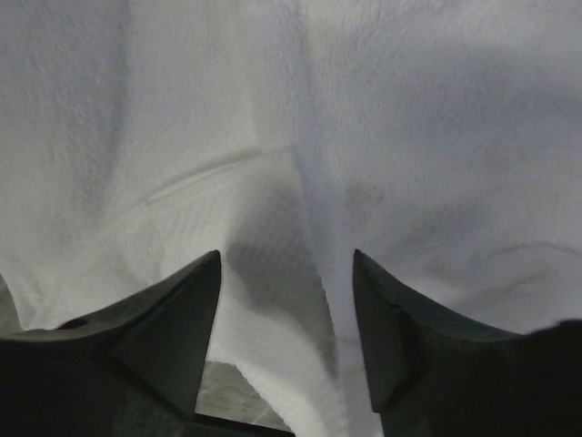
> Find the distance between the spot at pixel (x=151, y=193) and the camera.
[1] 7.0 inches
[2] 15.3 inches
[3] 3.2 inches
[1]
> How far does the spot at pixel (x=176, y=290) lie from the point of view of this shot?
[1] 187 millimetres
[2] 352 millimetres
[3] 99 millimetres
[3]
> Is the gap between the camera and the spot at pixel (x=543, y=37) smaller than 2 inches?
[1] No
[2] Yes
[1]
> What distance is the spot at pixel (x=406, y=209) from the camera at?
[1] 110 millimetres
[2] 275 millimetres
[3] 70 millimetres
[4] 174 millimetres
[4]
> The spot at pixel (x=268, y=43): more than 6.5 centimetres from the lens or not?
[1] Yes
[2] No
[1]
